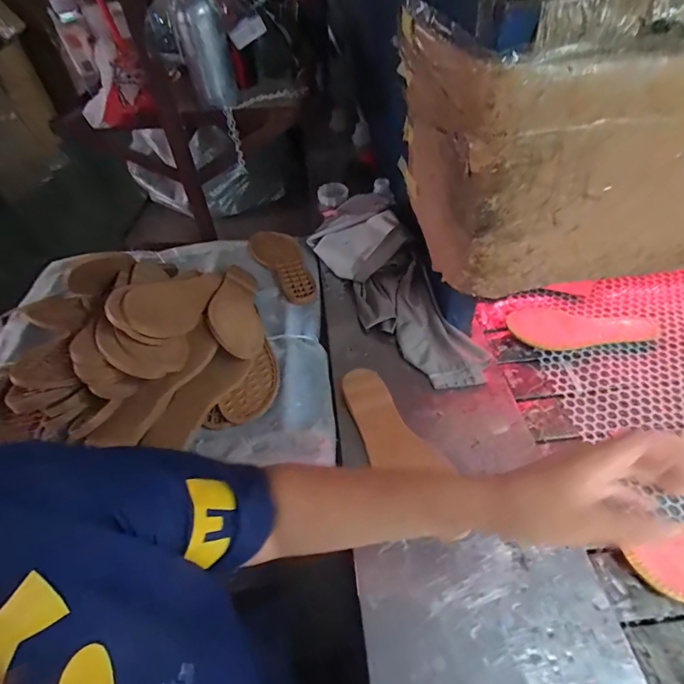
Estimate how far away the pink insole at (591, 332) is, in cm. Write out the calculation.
Endpoints: (506, 320), (656, 338)
Real size ≈ 24.1 cm
Apparent size = √((656 − 506)² + (338 − 320)²) = 151 px
Focal length ≈ 410 px
Depth = focal length × real size ÷ apparent size = 410 × 24.1 ÷ 151 = 65.4 cm
